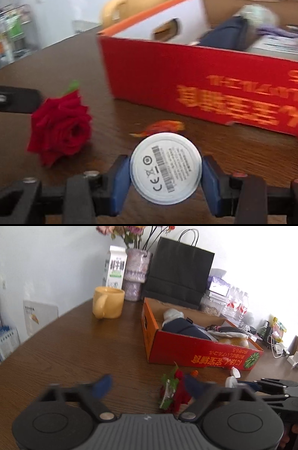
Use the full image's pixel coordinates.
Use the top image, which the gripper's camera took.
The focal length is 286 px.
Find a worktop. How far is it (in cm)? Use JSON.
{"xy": [267, 158], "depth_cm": 19.9}
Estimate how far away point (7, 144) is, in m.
0.247
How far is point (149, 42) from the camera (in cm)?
23.5
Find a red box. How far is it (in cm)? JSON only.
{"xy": [261, 102], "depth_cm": 20.7}
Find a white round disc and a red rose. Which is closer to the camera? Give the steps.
White round disc: at (164, 166), depth ~ 12.5 cm
Red rose: at (62, 125), depth ~ 21.3 cm
Comparison: 12.5 < 21.3
Closer to the camera: white round disc
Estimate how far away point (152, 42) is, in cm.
23.3
